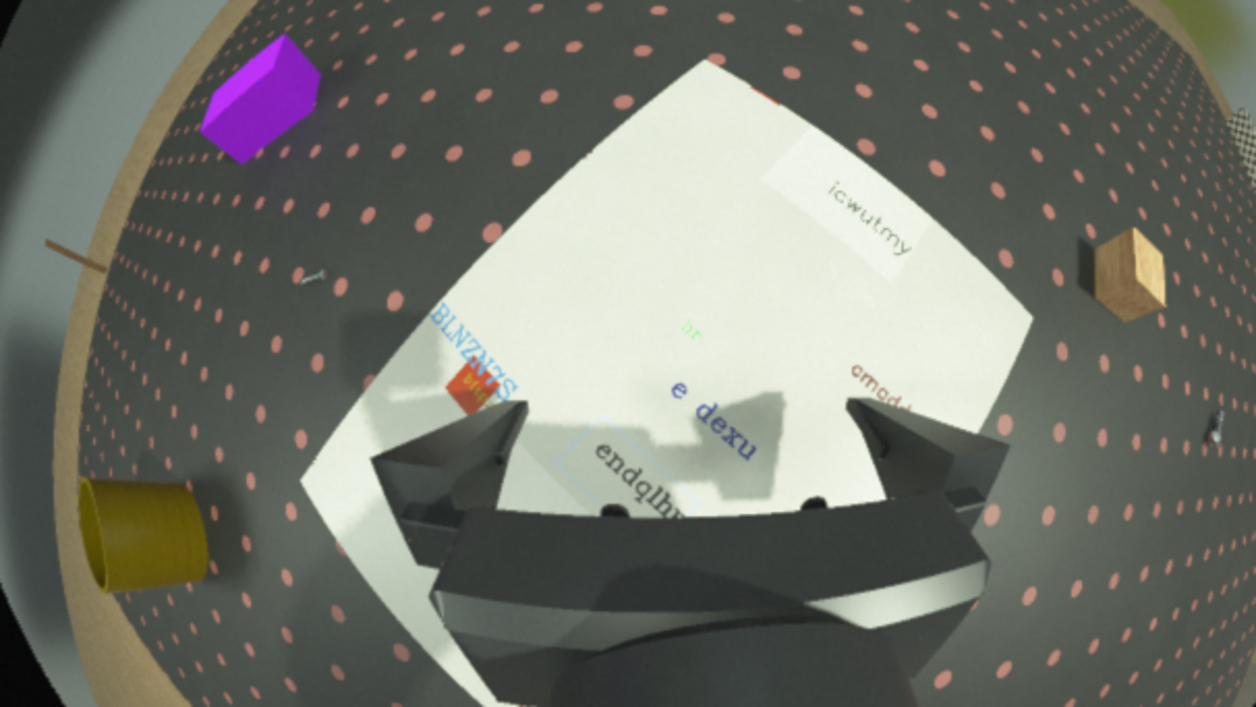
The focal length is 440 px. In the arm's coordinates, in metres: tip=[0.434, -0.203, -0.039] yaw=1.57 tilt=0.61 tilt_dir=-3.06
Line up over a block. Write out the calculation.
Block: at (1130, 276)
Where the gripper would land if it went straight down: (689, 413)
Offset right in the picture ≈ 0.229 m
Offset up in the picture ≈ 0.046 m
Picture right, in the arm's axes = (cos(yaw), sin(yaw)) = (cos(1.57), sin(1.57)) = (0.001, 1.000)
Picture up, in the arm's axes = (-sin(yaw), cos(yaw)) = (-1.000, 0.001)
Move = offset right × picture right + offset up × picture up = 0.229 × (0.001, 1.000) + 0.046 × (-1.000, 0.001) = (-0.046, 0.229) m
New position = tip + move = (0.434, -0.203) + (-0.046, 0.229) = (0.388, 0.026) m
Distance to move = √((-0.046)² + 0.229²) = 0.234 m
Lined up to begin with (within 0.02 m)? 0.234 ≥ 0.02, so no
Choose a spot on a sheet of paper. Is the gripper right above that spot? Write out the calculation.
Sheet of paper: at (680, 341)
Where the gripper would land if it went straight down: (689, 413)
Offset right in the picture ≈ -0.003 m
Offset up in the picture ≈ 0.027 m
Picture right, in the arm's axes = (cos(yaw), sin(yaw)) = (cos(1.57), sin(1.57)) = (0.001, 1.000)
Picture up, in the arm's axes = (-sin(yaw), cos(yaw)) = (-1.000, 0.001)
Move = offset right × picture right + offset up × picture up = -0.003 × (0.001, 1.000) + 0.027 × (-1.000, 0.001) = (-0.027, -0.003) m
New position = tip + move = (0.434, -0.203) + (-0.027, -0.003) = (0.407, -0.206) m
Distance to move = √((-0.027)² + (-0.003)²) = 0.027 m
Lined up (within 0.02 m)? 0.027 ≥ 0.02, so no
